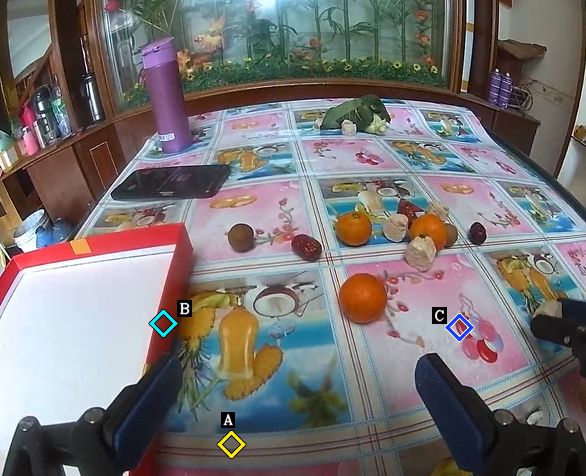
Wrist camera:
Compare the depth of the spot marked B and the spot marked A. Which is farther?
The spot marked B
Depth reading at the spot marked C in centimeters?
17.4 centimeters
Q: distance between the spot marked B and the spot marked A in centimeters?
8.2 centimeters
